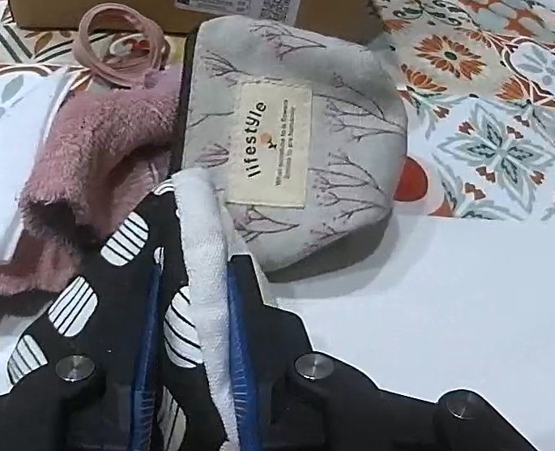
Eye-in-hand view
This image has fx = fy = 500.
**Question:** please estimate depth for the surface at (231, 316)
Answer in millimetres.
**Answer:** I'd estimate 105 millimetres.

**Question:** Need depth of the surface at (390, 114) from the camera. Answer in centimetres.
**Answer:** The depth is 18.3 centimetres.

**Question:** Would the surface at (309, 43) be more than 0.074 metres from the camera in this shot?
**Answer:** Yes.

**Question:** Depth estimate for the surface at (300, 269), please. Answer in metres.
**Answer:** 0.194 metres.

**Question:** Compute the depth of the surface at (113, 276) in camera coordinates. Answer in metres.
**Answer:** 0.117 metres or so.

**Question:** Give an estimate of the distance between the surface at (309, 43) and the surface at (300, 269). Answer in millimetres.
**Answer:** They're about 86 millimetres apart.

